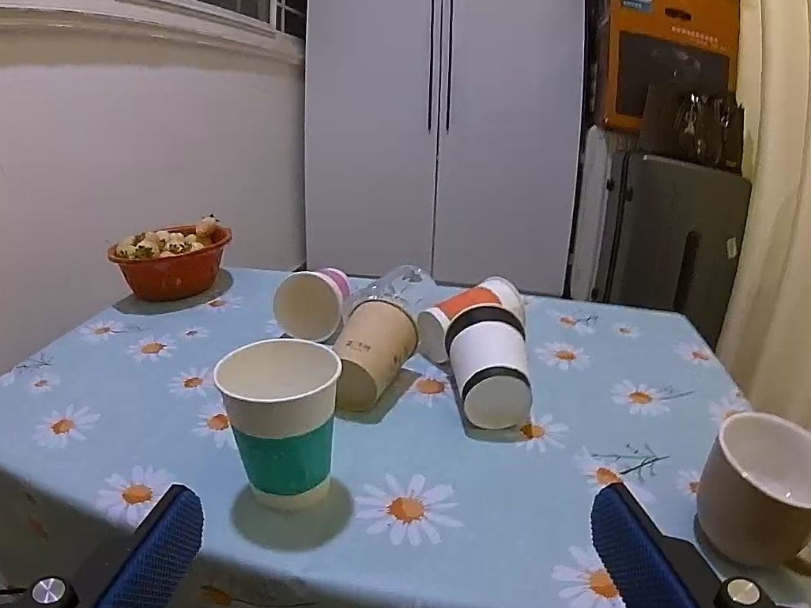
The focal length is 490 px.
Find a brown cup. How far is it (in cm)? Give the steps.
Position in the image: (379, 336)
Opposite edges: (343, 409), (396, 303)
Span in the image = √((396 - 343)² + (409 - 303)²) = 119 px
Real span ≈ 10.4 cm
Distance = focal length · real span / span in the image = 490 · 10.4 / 119 = 42.8 cm
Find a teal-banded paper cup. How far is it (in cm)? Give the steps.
Position in the image: (269, 368)
Opposite edges: (264, 503), (280, 339)
Span in the image = √((280 - 264)² + (503 - 339)²) = 165 px
Real span ≈ 10.4 cm
Distance = focal length · real span / span in the image = 490 · 10.4 / 165 = 30.9 cm
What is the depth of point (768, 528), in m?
0.202
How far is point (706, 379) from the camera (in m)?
0.449
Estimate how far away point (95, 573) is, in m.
0.071
